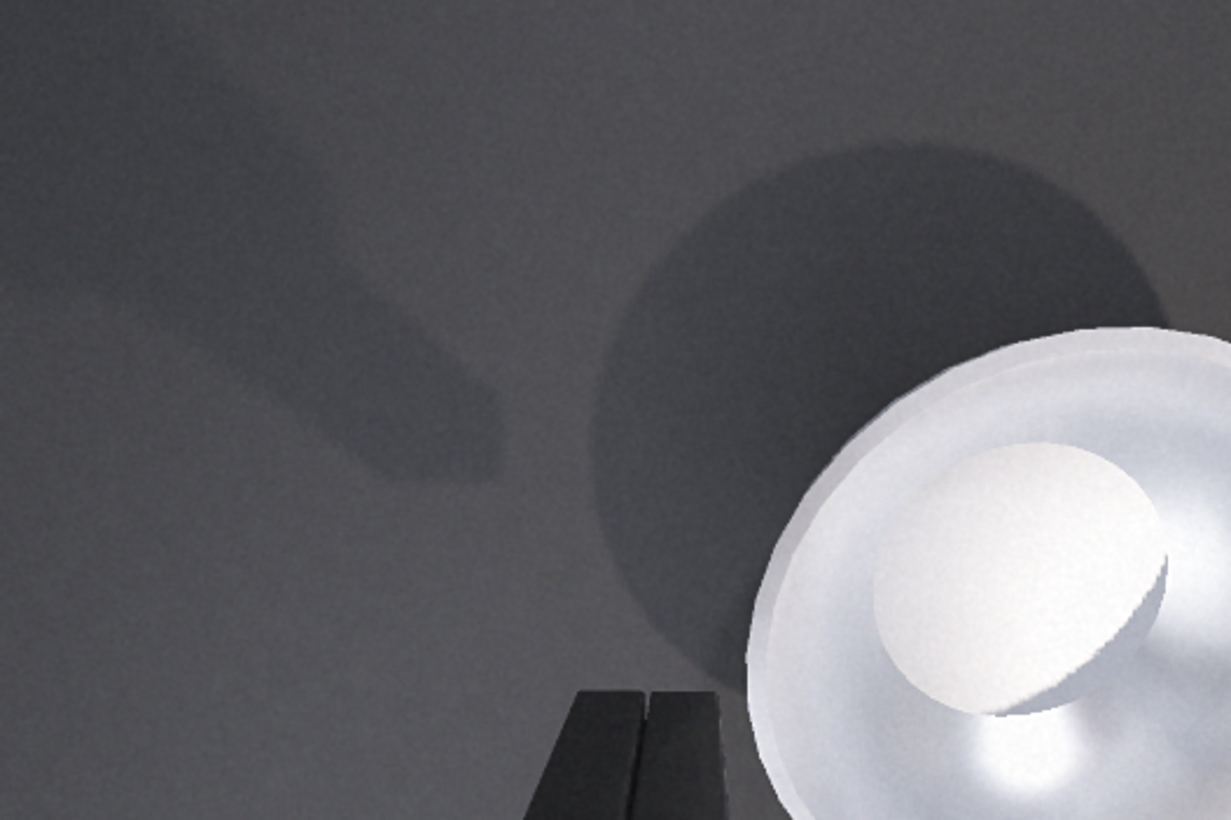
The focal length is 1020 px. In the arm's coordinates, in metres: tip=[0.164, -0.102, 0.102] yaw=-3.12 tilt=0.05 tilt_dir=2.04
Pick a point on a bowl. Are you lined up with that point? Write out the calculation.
Bowl: pixel (1080, 629)
Spot straight below the gripper: (661, 601)
Error right in the picture ≈ 0.080 m
Error up in the picture ≈ -0.003 m
Picture right, in the arm's axes = (cos(yaw), sin(yaw)) = (cos(-3.12), sin(-3.12)) = (-1.000, -0.022)
Picture up, in the arm's axes = (-sin(yaw), cos(yaw)) = (0.022, -1.000)
Move = error right × picture right + error up × picture up = 0.080 × (-1.000, -0.022) + (-0.003) × (0.022, -1.000) = (-0.080, 0.001) m
Goal = tip + move = (0.164, -0.102) + (-0.080, 0.001) = (0.084, -0.101) m
Distance to move = √((-0.080)² + 0.001²) = 0.080 m
Lined up (within 0.02 m)? 0.080 ≥ 0.02, so no
